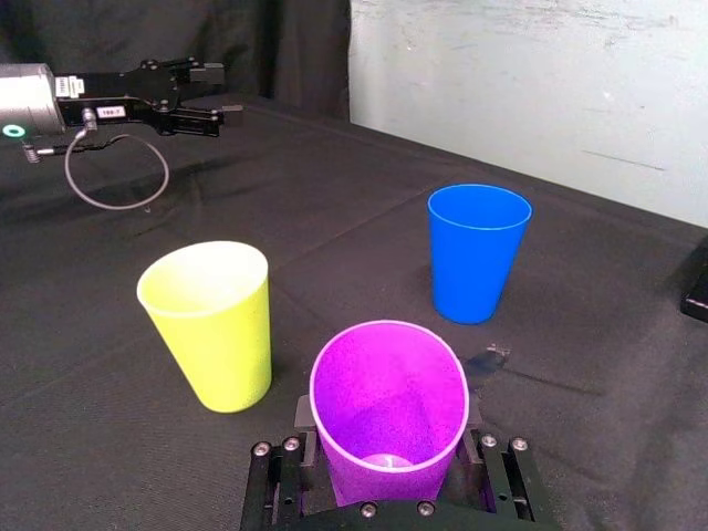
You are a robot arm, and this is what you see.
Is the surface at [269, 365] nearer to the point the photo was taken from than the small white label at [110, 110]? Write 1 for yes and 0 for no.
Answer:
1
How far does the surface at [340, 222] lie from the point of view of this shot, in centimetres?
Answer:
Approx. 42.7 cm
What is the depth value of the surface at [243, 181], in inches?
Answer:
Approx. 20.3 in
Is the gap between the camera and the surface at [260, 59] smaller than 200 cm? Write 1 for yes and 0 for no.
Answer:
1
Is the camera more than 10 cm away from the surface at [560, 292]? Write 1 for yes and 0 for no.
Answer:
1
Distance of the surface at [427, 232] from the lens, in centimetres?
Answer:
Approx. 40.7 cm
